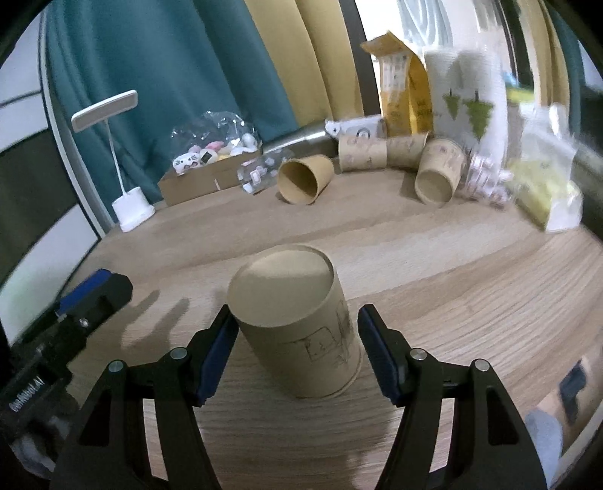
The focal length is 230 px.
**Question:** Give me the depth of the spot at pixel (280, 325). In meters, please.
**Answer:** 0.09 m

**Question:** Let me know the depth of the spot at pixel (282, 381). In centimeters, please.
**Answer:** 12 cm

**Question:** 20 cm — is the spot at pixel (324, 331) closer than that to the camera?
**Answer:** yes

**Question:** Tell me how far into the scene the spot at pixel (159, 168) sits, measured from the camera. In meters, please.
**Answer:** 0.54 m

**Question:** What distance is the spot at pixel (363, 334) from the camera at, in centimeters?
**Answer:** 11 cm

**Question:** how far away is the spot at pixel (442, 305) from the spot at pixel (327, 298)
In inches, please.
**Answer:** 5 in

